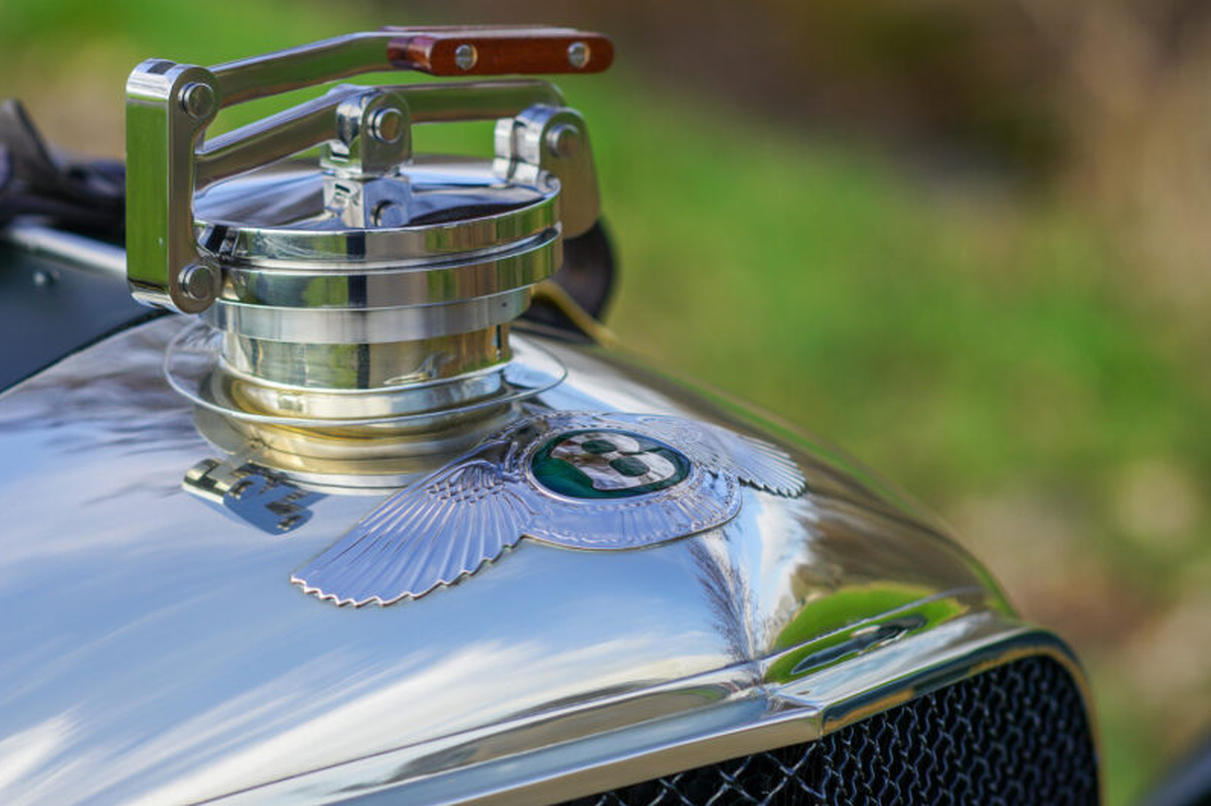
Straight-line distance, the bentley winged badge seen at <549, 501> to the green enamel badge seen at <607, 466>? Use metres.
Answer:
0.025 m
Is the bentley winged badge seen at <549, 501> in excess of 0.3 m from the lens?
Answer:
Yes
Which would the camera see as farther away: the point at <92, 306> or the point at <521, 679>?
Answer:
The point at <92, 306>
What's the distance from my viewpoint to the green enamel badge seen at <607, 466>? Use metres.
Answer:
0.762 m
